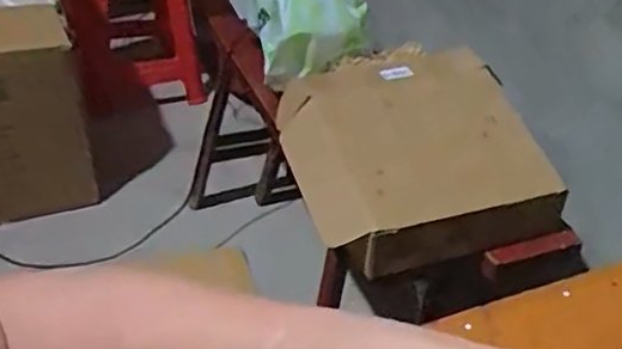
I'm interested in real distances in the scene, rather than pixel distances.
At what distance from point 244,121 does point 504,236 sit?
162.3 centimetres

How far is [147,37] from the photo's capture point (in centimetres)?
284.1

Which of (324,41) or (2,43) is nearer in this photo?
(324,41)

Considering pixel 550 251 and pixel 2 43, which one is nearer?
pixel 550 251

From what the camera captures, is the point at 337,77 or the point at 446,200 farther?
the point at 337,77

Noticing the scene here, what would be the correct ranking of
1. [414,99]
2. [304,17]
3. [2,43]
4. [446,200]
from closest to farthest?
[446,200] → [414,99] → [304,17] → [2,43]

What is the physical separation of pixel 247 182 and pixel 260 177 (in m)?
0.038

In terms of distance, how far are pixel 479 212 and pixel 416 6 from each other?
0.681 metres

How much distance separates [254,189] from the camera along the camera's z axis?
73.52 inches

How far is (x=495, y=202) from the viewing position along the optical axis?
3.099ft

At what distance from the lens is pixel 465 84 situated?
1.067 m

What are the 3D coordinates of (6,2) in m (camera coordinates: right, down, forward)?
(-0.795, -0.453, 1.924)

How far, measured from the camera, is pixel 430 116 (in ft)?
3.350

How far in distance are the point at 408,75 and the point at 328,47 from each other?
0.268 meters

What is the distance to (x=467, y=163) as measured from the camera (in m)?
0.982

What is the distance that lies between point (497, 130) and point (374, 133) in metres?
0.187

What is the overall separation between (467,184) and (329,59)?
477 millimetres

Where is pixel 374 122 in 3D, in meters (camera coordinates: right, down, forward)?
(0.097, -0.077, 1.008)

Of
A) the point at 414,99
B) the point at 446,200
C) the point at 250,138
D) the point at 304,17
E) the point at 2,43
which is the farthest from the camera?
the point at 2,43

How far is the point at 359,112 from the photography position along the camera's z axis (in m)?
1.013

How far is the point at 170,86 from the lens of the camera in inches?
92.37

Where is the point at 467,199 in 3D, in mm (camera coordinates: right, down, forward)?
(224, 35, 948)

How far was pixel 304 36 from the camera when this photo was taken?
128.3cm
